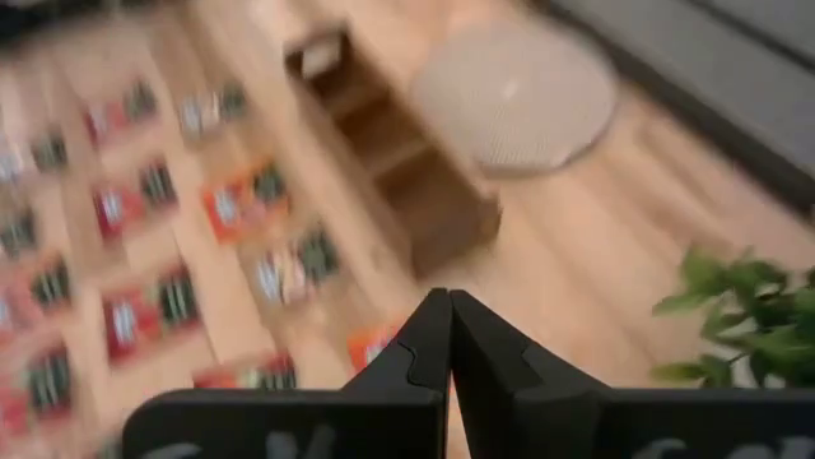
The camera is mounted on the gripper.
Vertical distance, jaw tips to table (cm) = 21
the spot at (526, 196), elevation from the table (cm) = 0
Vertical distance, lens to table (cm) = 31
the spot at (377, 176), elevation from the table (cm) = 5
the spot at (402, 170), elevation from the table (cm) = 4
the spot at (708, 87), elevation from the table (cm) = 2
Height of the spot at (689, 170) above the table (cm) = 0
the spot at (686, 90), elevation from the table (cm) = 2
